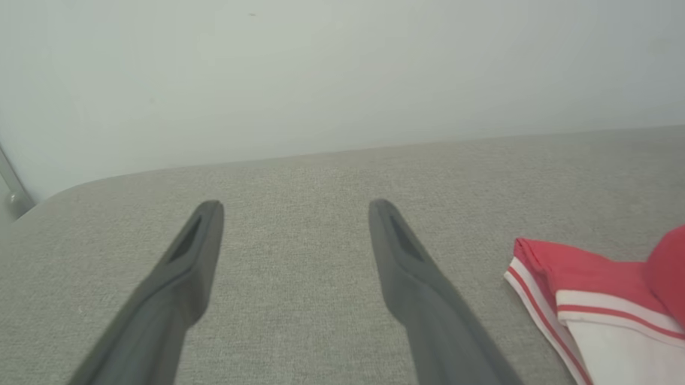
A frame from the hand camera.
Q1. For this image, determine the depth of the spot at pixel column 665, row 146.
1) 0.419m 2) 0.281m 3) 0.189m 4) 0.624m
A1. 1

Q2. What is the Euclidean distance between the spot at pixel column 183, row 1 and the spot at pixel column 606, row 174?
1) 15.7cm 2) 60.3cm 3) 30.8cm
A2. 2

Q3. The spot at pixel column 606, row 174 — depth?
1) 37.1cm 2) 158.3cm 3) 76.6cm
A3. 1

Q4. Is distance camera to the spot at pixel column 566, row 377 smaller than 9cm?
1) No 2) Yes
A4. 1

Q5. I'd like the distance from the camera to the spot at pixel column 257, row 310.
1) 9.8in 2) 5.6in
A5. 1

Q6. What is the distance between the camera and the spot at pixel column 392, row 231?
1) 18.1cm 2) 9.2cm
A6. 2

